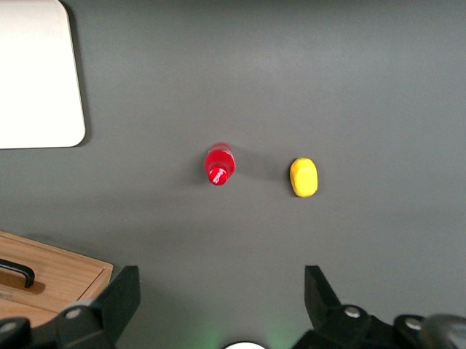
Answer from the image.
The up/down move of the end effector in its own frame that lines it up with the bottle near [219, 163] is 3.5 cm up.
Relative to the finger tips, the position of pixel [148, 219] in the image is higher.
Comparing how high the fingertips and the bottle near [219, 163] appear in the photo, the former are lower.
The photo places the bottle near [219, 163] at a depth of 44.1 cm.
